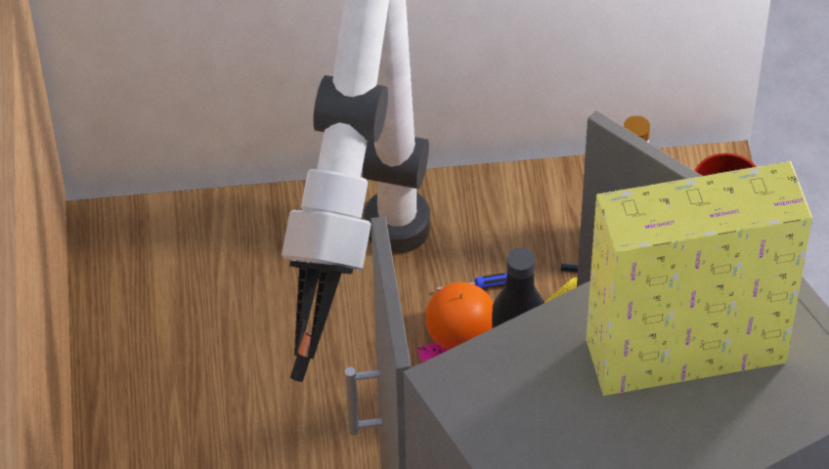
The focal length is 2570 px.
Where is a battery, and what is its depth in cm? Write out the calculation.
Position in the image: (301, 360)
Edge pixels: (296, 380), (310, 335)
Apparent size = √((310 − 296)² + (380 − 335)²) = 47 px
True size ≈ 5.1 cm
Depth = focal length × true size ÷ apparent size = 2570 × 5.1 ÷ 47 = 278.9 cm
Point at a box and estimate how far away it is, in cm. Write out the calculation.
Position in the image: (696, 277)
Edge pixels: (590, 296), (804, 260)
Apparent size = √((804 − 590)² + (296 − 260)²) = 217 px
True size ≈ 19.0 cm
Depth = focal length × true size ÷ apparent size = 2570 × 19.0 ÷ 217 = 225.0 cm
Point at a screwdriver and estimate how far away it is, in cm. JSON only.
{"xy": [489, 280], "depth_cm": 302.0}
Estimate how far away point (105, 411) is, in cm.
293.1
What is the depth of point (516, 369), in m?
2.321
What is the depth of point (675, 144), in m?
3.193
